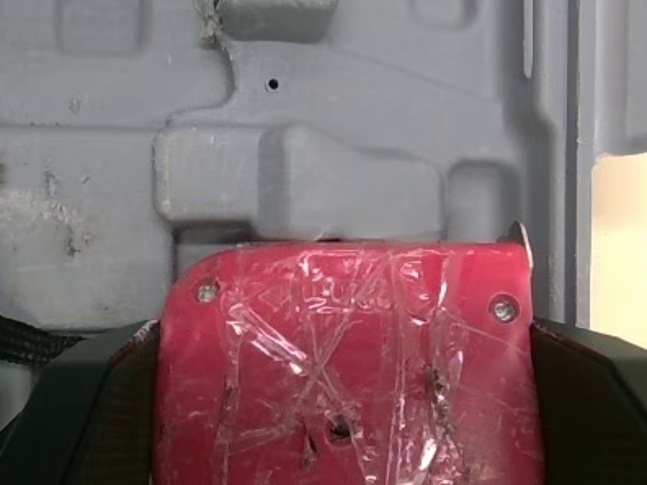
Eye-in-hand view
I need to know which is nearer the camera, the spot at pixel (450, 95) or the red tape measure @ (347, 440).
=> red tape measure @ (347, 440)
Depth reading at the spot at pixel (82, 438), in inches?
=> 2.6
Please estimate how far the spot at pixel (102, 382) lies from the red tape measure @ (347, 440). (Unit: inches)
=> 1.4
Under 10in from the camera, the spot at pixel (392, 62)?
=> yes
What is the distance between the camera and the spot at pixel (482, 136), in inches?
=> 4.8
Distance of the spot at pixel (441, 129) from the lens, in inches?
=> 4.7
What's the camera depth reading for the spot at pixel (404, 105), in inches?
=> 4.6
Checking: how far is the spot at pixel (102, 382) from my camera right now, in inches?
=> 3.0
